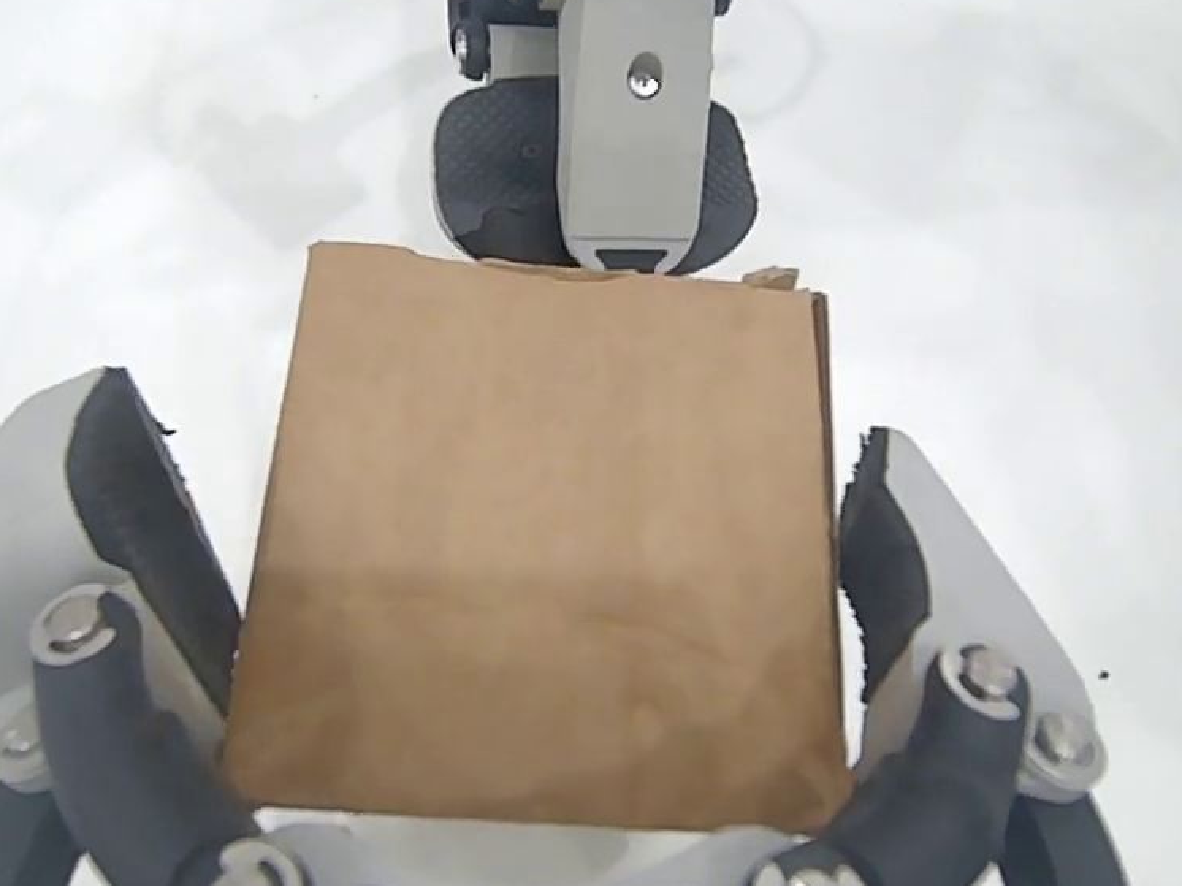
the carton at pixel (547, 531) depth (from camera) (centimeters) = 10.4
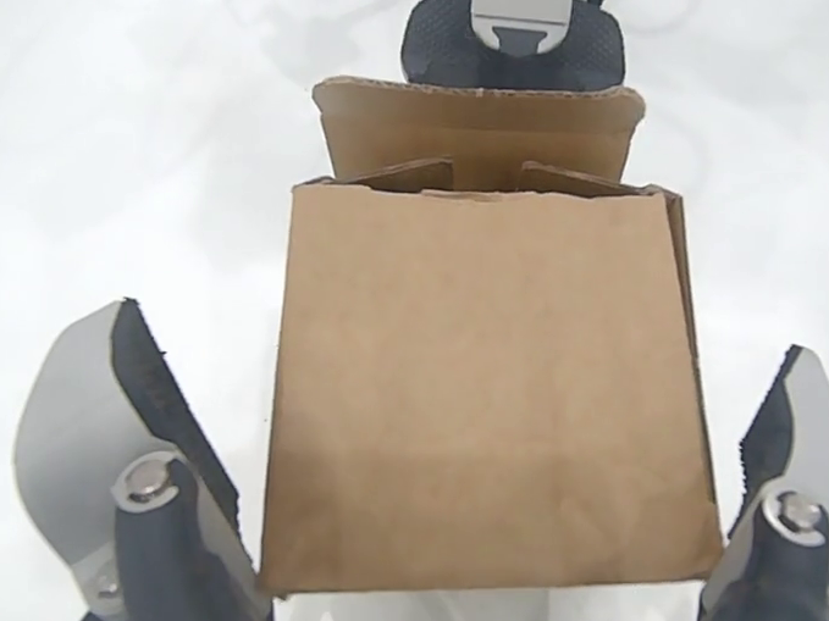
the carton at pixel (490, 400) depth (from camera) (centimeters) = 11.0
